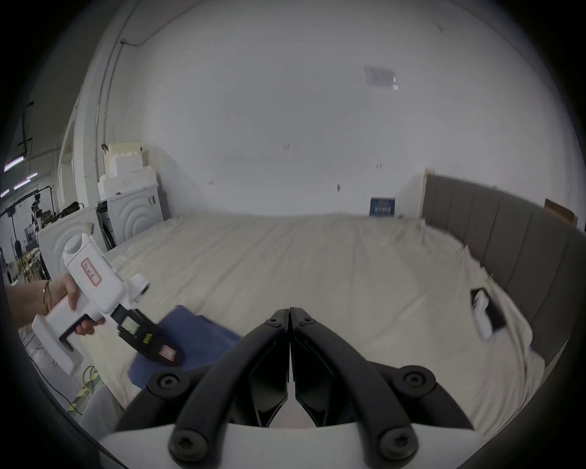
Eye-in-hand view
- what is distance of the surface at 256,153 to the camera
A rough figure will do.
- roughly 111 centimeters
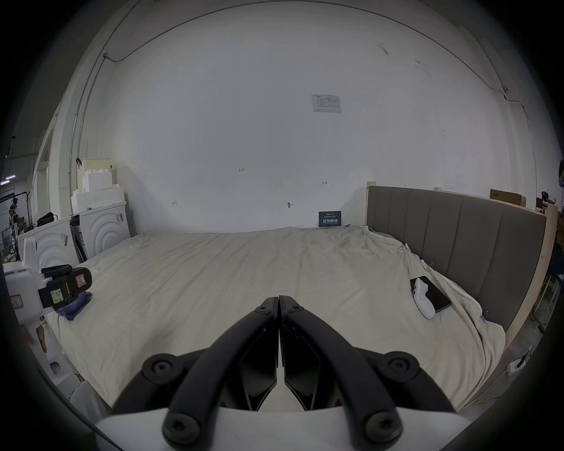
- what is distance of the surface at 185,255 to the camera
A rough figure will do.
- roughly 77 centimeters
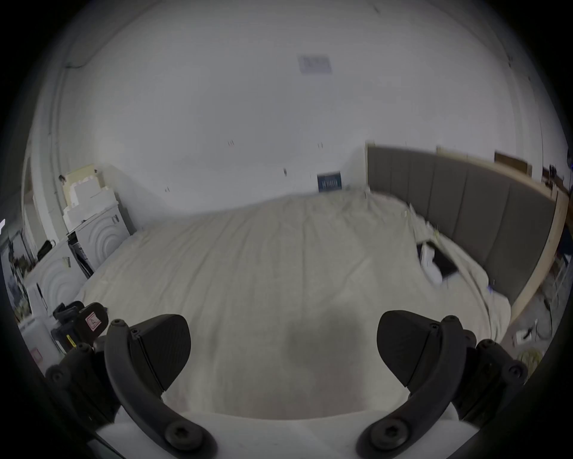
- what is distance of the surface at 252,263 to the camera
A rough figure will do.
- roughly 55 centimeters
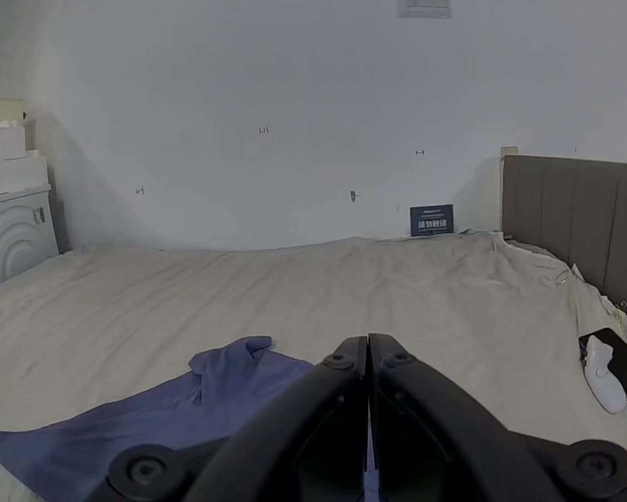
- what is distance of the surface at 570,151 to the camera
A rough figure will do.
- roughly 99 centimeters
